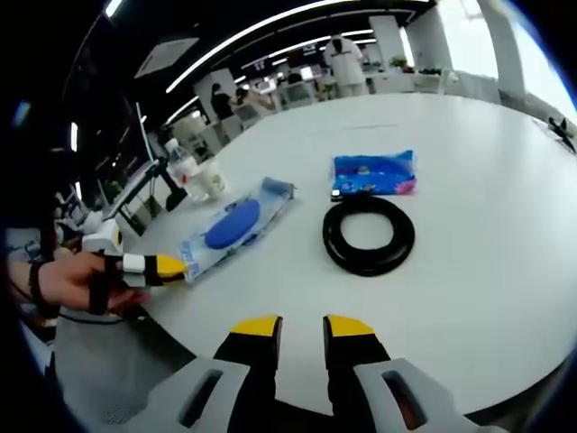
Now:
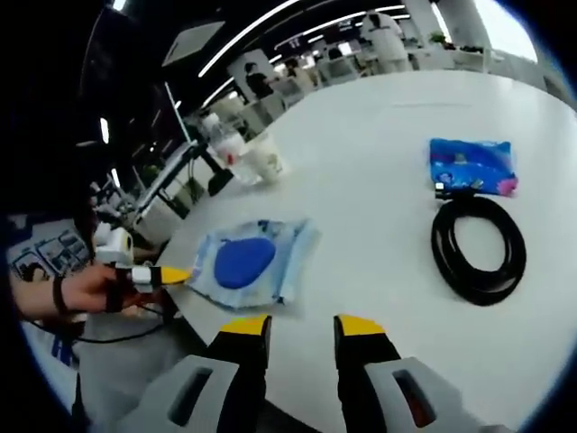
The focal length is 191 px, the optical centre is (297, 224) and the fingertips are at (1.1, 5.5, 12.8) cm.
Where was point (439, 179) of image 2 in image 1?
[340, 187]
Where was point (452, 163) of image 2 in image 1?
[355, 174]
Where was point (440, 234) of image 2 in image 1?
[328, 228]
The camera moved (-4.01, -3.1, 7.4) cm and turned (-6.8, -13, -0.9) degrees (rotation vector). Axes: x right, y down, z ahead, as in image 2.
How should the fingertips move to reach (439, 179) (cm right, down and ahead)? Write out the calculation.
Same point in image 1: (340, 187)
Lens distortion: too large to triangulate
Estimated depth ≈ 17.2 cm
Right of the camera ≈ 16.4 cm
Down from the camera ≈ -5.3 cm
Offset = (right, down, depth) − fingertips = (16.4, -5.3, 17.2) − (1.1, 5.5, 12.8) = (15.3, -10.8, 4.4) cm
Would the fingertips close on that exact spot? no
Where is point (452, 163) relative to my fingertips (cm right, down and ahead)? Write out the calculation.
Same point in image 1: (355, 174)
Lens distortion: too large to triangulate
Estimated depth ≈ 17.1 cm
Right of the camera ≈ 19.3 cm
Down from the camera ≈ -7.7 cm
Offset = (right, down, depth) − fingertips = (19.3, -7.7, 17.1) − (1.1, 5.5, 12.8) = (18.2, -13.2, 4.3) cm
Would the fingertips close on that exact spot? no
